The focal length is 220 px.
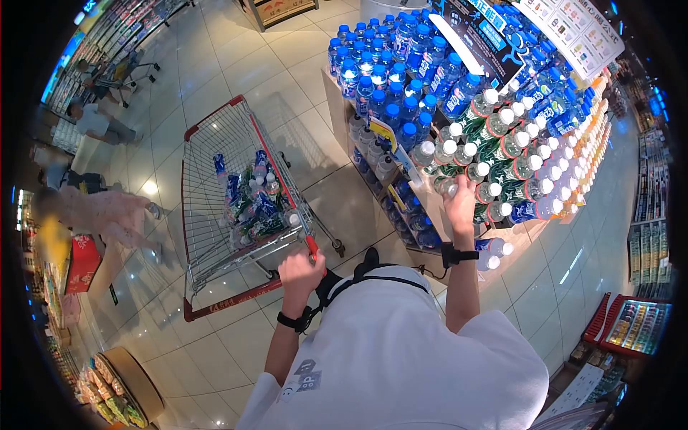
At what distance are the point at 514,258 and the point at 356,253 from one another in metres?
1.006

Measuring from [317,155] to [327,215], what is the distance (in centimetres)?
44.9

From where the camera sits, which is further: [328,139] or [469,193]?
[328,139]

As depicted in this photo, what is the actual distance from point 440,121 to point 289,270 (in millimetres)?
693

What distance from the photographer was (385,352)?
261mm

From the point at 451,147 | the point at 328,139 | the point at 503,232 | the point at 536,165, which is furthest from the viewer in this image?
the point at 328,139

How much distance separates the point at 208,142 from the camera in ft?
3.231

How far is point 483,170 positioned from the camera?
1.823 feet

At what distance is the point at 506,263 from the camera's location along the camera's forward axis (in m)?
0.728

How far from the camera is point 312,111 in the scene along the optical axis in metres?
1.580

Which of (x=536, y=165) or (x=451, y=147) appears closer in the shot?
(x=536, y=165)

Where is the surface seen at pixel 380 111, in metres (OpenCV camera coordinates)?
(0.106, -0.337, 0.665)

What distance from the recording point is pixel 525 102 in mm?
433

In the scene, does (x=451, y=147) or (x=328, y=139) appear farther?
(x=328, y=139)

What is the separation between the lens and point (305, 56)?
187.8 cm

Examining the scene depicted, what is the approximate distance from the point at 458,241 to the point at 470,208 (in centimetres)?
9.4

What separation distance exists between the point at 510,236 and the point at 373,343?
77.8cm

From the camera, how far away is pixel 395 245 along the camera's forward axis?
1.486m

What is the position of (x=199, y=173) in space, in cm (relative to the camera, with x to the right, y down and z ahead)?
(-74.1, -19.7, 89.9)

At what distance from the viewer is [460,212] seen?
1.627 ft

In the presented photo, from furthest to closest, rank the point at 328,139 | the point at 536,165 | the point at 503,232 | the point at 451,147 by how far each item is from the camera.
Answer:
the point at 328,139 → the point at 503,232 → the point at 451,147 → the point at 536,165

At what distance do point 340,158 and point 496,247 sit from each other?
122.1 cm

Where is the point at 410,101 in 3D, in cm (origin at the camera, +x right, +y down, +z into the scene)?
(19.5, -34.8, 60.4)
